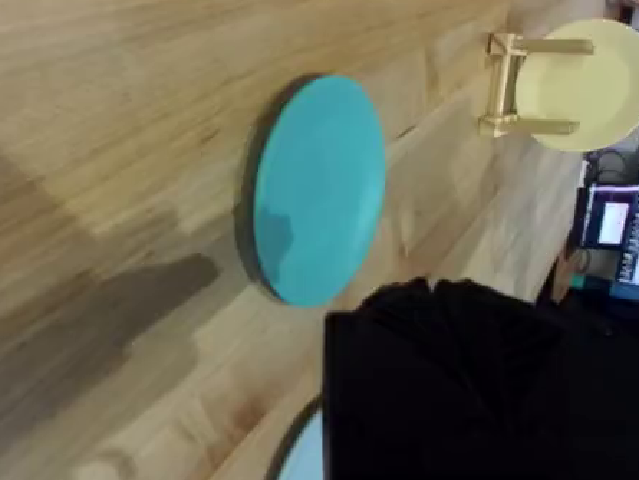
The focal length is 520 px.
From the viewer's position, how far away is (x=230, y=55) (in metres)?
0.203

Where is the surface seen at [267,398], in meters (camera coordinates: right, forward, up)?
(-0.027, 0.268, -0.082)

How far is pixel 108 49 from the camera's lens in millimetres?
161

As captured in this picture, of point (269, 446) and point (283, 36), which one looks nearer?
point (283, 36)

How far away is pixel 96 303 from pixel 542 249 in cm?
79.3

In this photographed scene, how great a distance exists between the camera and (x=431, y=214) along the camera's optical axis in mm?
411

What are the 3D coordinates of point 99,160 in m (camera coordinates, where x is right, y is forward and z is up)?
(-0.069, 0.165, 0.025)

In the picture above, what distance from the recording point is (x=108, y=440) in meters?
0.187

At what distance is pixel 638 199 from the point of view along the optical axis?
2243mm

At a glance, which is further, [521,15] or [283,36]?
[521,15]

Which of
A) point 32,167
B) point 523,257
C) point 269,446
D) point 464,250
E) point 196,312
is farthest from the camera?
point 523,257

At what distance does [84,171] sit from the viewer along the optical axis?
161mm

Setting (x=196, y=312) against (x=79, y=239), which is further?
(x=196, y=312)

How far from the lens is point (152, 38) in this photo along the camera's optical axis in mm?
173

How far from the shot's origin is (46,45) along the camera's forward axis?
0.476ft

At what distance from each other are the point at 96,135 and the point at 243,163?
0.225 ft

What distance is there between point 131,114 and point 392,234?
22.0 centimetres

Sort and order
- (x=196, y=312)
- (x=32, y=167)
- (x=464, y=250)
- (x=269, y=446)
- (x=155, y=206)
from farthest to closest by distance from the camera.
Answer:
1. (x=464, y=250)
2. (x=269, y=446)
3. (x=196, y=312)
4. (x=155, y=206)
5. (x=32, y=167)

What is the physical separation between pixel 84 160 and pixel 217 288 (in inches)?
3.19

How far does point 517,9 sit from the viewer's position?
0.492m

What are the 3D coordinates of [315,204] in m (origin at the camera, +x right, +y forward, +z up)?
(-0.002, 0.265, 0.018)

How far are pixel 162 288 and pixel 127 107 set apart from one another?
67mm

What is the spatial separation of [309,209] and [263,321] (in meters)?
0.060
